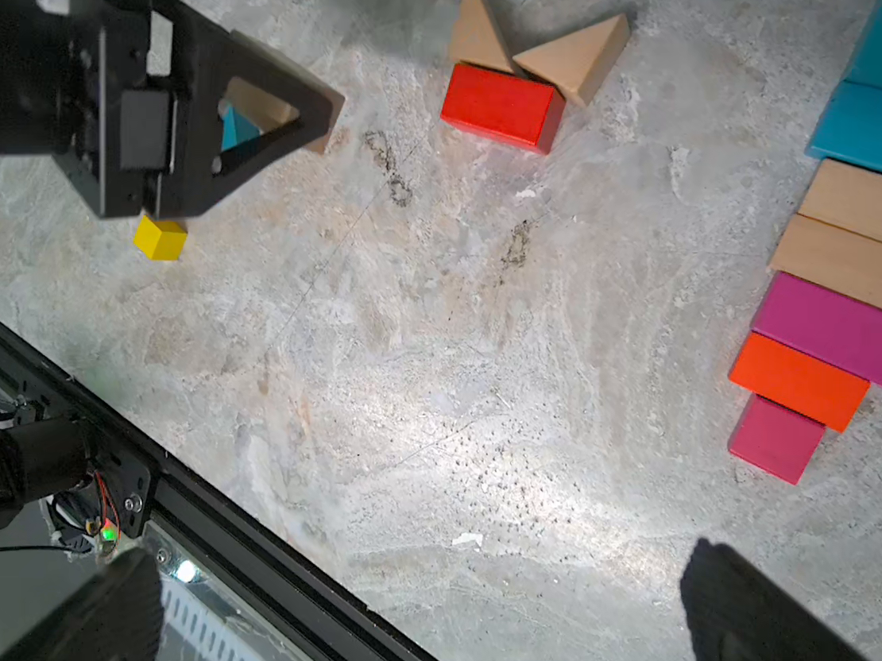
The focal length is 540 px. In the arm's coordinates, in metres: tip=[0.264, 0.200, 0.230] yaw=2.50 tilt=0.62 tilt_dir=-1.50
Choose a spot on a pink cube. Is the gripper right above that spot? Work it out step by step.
Pink cube: pixel (774, 441)
Going straight down, the gripper lands at: (588, 409)
Gap right in the picture ≈ 0.085 m
Gap up in the picture ≈ -0.005 m
Picture right, in the arm's axes = (cos(yaw), sin(yaw)) = (cos(2.50), sin(2.50)) = (-0.801, 0.598)
Picture up, in the arm's axes = (-sin(yaw), cos(yaw)) = (-0.598, -0.801)
Move = gap right * picture right + gap up * picture up = 0.085 * (-0.801, 0.598) + (-0.005) * (-0.598, -0.801) = (-0.065, 0.055) m
Goal = tip + move = (0.264, 0.200) + (-0.065, 0.055) = (0.199, 0.255) m
Distance to move = sqrt((-0.065)^2 + 0.055^2) = 0.085 m
Lined up (within 0.02 m)? 0.085 >= 0.02, so no
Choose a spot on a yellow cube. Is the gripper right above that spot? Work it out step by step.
Yellow cube: pixel (159, 239)
Going straight down, the gripper lands at: (588, 409)
Gap right in the picture ≈ -0.310 m
Gap up in the picture ≈ 0.098 m
Picture right, in the arm's axes = (cos(yaw), sin(yaw)) = (cos(2.50), sin(2.50)) = (-0.801, 0.598)
Picture up, in the arm's axes = (-sin(yaw), cos(yaw)) = (-0.598, -0.801)
Move = gap right * picture right + gap up * picture up = -0.310 * (-0.801, 0.598) + 0.098 * (-0.598, -0.801) = (0.190, -0.264) m
Goal = tip + move = (0.264, 0.200) + (0.190, -0.264) = (0.454, -0.064) m
Distance to move = sqrt(0.190^2 + (-0.264)^2) = 0.325 m
Lined up (within 0.02 m)? 0.325 >= 0.02, so no
